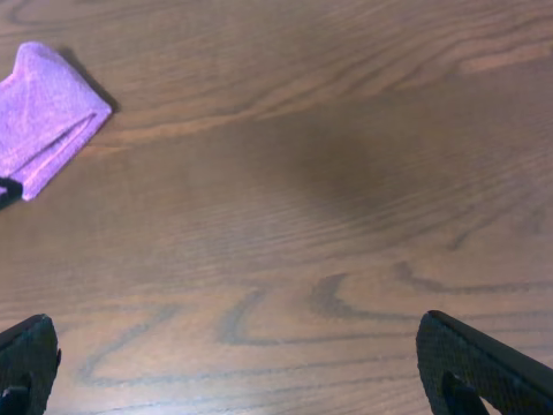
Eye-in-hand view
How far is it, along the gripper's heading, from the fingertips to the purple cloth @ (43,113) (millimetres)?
332 mm along the approach axis.
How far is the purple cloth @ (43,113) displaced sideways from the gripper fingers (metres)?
0.204 m left or so.
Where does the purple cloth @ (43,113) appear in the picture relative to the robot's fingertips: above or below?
The purple cloth @ (43,113) appears above the robot's fingertips in the picture.
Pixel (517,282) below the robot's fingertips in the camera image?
No.
